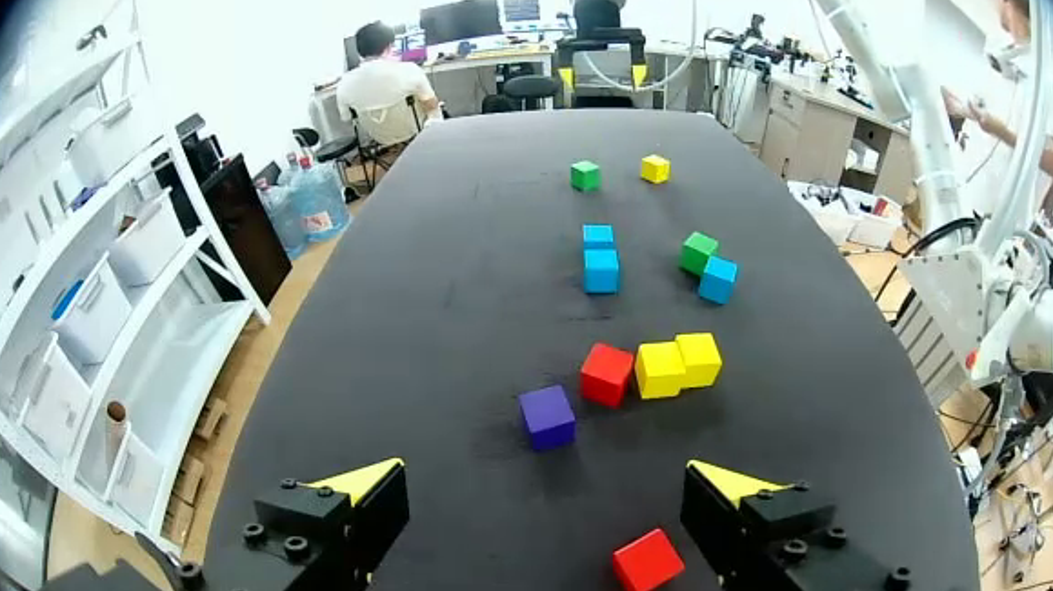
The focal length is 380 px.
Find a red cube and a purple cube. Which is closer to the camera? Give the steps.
Red cube: at (608, 364), depth ~ 27.0 cm
Purple cube: at (548, 413), depth ~ 24.6 cm
Compare the depths: 24.6 < 27.0
Closer: purple cube
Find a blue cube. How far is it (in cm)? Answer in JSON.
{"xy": [717, 280], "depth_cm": 33.0}
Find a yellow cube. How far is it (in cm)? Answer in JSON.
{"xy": [697, 346], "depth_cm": 27.6}
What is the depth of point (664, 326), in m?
0.331
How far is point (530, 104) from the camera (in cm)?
206.0
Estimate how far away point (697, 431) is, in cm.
25.8
